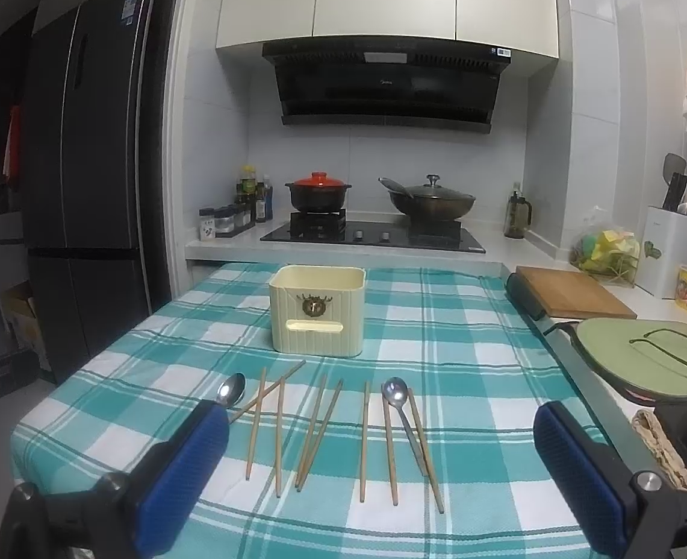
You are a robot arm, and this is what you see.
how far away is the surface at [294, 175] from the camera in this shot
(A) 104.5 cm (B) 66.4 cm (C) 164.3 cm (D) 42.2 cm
C
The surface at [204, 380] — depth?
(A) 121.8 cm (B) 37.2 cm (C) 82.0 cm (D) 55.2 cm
D
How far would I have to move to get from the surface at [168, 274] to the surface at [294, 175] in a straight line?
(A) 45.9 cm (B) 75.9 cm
B
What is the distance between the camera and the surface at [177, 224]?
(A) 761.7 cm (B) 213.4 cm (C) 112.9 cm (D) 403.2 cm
C
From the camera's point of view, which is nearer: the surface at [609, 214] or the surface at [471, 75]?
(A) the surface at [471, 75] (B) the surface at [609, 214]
B
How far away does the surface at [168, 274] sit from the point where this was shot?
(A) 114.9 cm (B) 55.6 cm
A
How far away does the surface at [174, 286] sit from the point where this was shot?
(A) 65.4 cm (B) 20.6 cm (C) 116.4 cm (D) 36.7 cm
C
